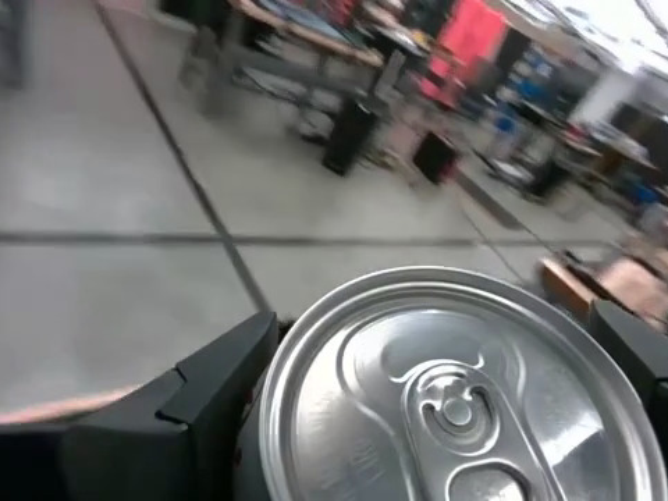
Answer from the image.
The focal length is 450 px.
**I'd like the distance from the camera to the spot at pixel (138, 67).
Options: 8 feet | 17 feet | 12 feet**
12 feet

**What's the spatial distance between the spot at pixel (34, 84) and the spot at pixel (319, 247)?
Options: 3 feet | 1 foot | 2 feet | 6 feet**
6 feet

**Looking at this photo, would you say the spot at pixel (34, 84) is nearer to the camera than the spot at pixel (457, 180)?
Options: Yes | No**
Yes

